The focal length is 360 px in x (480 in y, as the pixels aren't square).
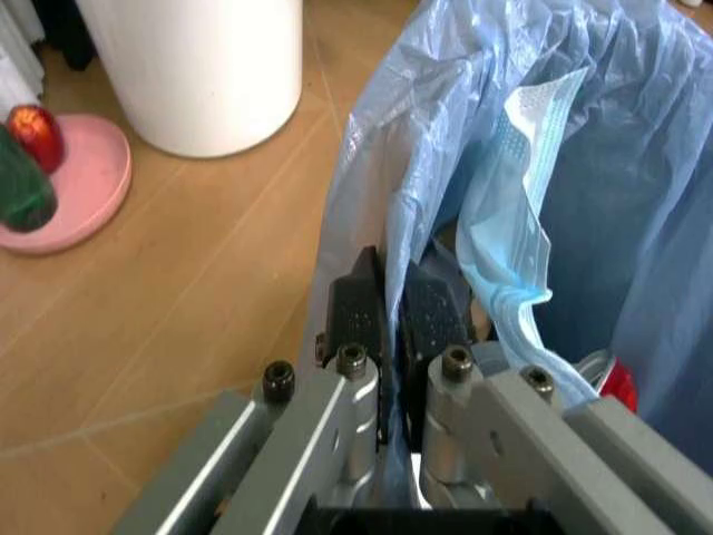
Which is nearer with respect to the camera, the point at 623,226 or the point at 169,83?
the point at 623,226

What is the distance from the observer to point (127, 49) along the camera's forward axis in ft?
1.574

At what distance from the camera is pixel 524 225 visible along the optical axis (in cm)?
16.3

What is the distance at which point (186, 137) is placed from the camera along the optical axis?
1.869 ft

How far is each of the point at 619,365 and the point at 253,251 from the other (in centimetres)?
45.0

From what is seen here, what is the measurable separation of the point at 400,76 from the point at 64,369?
1.653 ft

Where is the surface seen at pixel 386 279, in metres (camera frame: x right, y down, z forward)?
(0.010, 0.002, 0.113)

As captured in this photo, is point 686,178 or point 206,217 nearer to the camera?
point 686,178

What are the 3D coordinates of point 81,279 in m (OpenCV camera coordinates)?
(-0.373, 0.010, 0.492)

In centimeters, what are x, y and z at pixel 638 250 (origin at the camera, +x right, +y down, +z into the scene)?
(15.8, -0.8, 19.9)

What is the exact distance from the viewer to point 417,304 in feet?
0.357

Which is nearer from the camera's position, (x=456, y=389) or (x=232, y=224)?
(x=456, y=389)

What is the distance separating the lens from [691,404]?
0.192 m

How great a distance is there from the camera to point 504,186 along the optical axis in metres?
0.169

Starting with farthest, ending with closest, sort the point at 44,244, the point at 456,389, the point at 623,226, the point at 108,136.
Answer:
the point at 108,136 > the point at 44,244 > the point at 623,226 > the point at 456,389

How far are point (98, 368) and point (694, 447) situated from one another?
560 mm

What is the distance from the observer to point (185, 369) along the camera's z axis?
45.7 cm

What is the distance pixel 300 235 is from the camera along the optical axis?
55.6cm

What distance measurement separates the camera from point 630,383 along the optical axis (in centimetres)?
20.9

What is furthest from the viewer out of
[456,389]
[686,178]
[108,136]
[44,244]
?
[108,136]

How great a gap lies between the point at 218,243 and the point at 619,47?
1.622 feet

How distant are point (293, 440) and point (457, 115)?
0.104 metres

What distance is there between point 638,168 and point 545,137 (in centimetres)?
6.2
